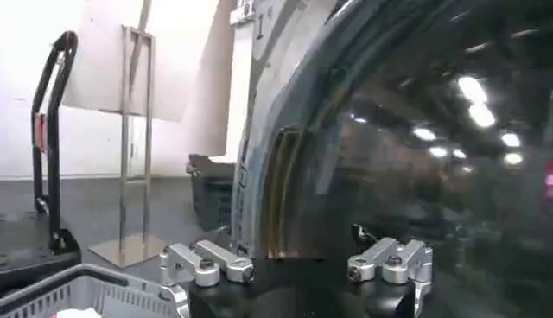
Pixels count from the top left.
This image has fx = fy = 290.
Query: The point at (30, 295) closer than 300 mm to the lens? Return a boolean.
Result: False
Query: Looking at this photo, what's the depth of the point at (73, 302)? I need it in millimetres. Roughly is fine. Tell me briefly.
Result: Looks like 717 mm.
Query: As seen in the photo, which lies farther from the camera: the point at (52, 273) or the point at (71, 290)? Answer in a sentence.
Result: I think the point at (52, 273).
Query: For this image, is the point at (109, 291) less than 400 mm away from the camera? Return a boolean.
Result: False
